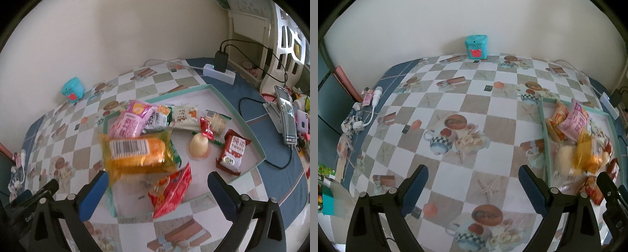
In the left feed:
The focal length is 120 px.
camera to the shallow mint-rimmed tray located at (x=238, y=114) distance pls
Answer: It's roughly 212 millimeters from the lens.
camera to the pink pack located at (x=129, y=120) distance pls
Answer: It's roughly 202 millimeters from the lens.
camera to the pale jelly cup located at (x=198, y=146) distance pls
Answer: It's roughly 189 millimeters from the lens.
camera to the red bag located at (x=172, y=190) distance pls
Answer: It's roughly 122 millimeters from the lens.
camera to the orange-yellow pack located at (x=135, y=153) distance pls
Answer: It's roughly 143 millimeters from the lens.
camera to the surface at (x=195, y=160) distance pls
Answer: It's roughly 206 millimeters from the lens.
